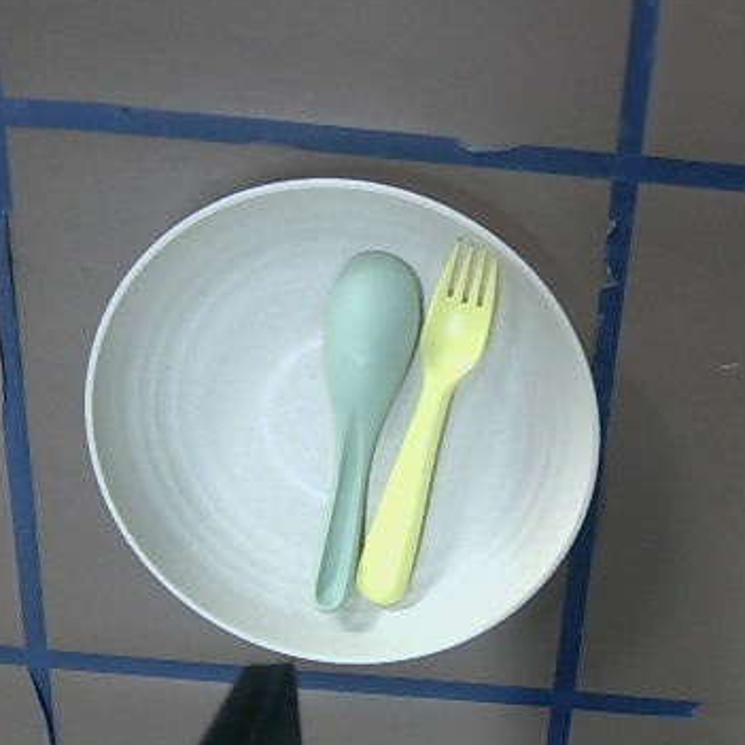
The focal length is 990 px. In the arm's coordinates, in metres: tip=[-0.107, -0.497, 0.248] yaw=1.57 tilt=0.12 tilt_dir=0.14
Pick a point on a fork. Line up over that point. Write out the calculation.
Fork: at (419, 448)
Going straight down, the gripper lands at: (554, 344)
Gap right in the image ≈ -0.055 m
Gap up in the image ≈ -0.041 m
Image right, in the arm's axes = (cos(yaw), sin(yaw)) = (cos(1.57), sin(1.57)) = (0.001, 1.000)
Image up, in the arm's axes = (-sin(yaw), cos(yaw)) = (-1.000, 0.001)
Move = gap right * image right + gap up * image up = -0.055 * (0.001, 1.000) + (-0.041) * (-1.000, 0.001) = (0.041, -0.055) m
New position = tip + move = (-0.107, -0.497) + (0.041, -0.055) = (-0.066, -0.552) m
Distance to move = sqrt(0.041^2 + (-0.055)^2) = 0.069 m
Lined up before moving (within 0.02 m)? 0.069 >= 0.02, so no
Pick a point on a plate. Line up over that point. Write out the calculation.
Plate: at (206, 361)
Going straight down, the gripper lands at: (554, 344)
Gap right in the image ≈ -0.138 m
Gap up in the image ≈ -0.005 m
Image right, in the arm's axes = (cos(yaw), sin(yaw)) = (cos(1.57), sin(1.57)) = (0.001, 1.000)
Image up, in the arm's axes = (-sin(yaw), cos(yaw)) = (-1.000, 0.001)
Move = gap right * image right + gap up * image up = -0.138 * (0.001, 1.000) + (-0.005) * (-1.000, 0.001) = (0.005, -0.138) m
New position = tip + move = (-0.107, -0.497) + (0.005, -0.138) = (-0.102, -0.635) m
Distance to move = sqrt(0.005^2 + (-0.138)^2) = 0.138 m
Lined up before moving (within 0.02 m)? 0.138 >= 0.02, so no
